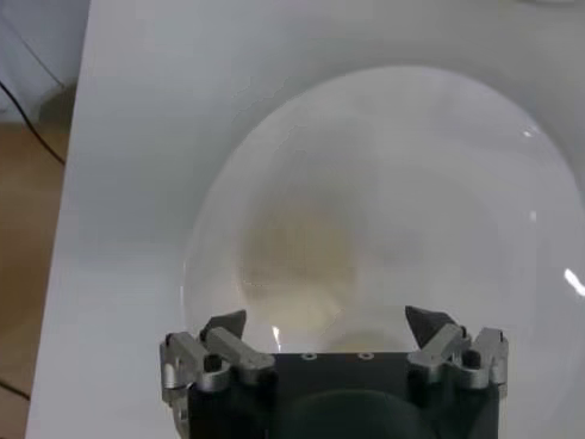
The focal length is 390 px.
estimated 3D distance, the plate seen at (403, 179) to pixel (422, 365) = 6.4 inches
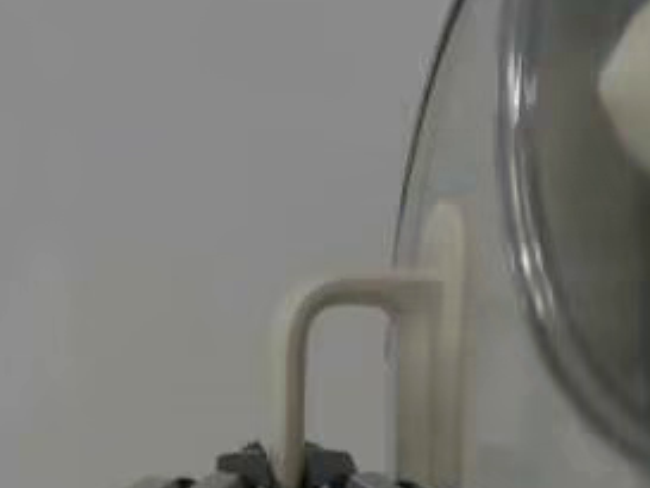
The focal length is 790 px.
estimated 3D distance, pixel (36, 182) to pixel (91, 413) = 6.1 inches
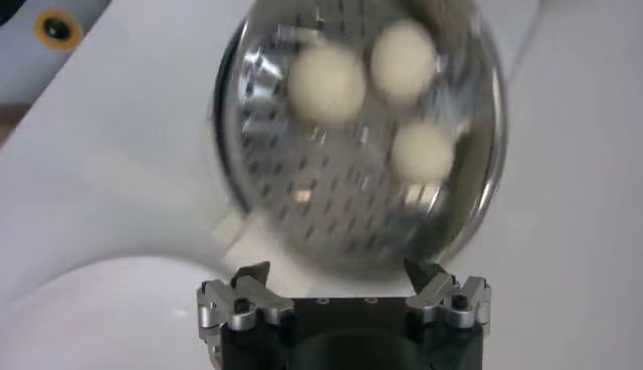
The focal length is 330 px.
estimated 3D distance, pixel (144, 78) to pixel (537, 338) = 24.1 inches
